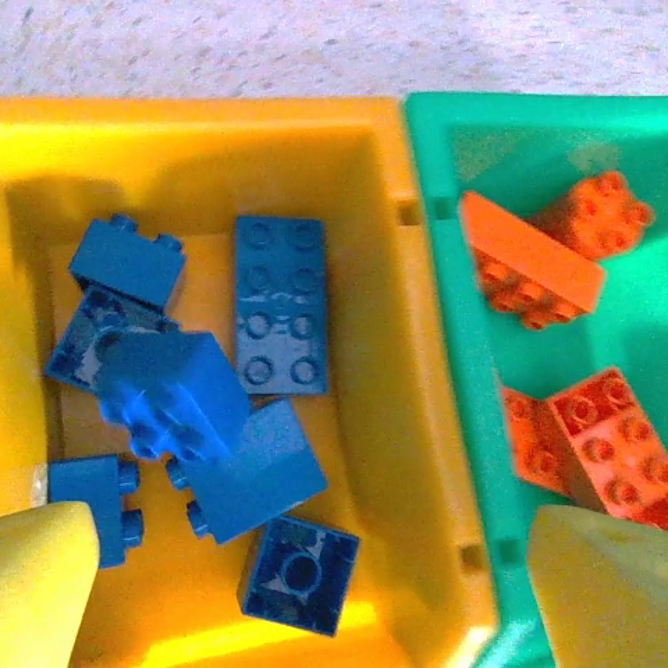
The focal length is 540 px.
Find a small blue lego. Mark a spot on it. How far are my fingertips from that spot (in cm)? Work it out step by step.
Where the fingertips would meet: pixel (310, 532), depth: about 9.3 cm
Small blue lego: pixel (280, 251), depth: about 19.1 cm
Forward = object depth - fingertip depth = 19.1 - 9.3 = 9.8 cm
Right of the fingertips: about -0.9 cm
Down from the fingertips: about -6.3 cm
Distance = sqrt(forward^2 + right^2 + down^2) = sqrt(9.8^2 + (-0.9)^2 + (-6.3)^2) = 11.7 cm
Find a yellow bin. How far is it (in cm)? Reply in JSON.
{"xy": [17, 174], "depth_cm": 14.2}
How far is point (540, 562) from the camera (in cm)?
8.9
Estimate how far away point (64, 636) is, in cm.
8.4
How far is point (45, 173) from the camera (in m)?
0.14
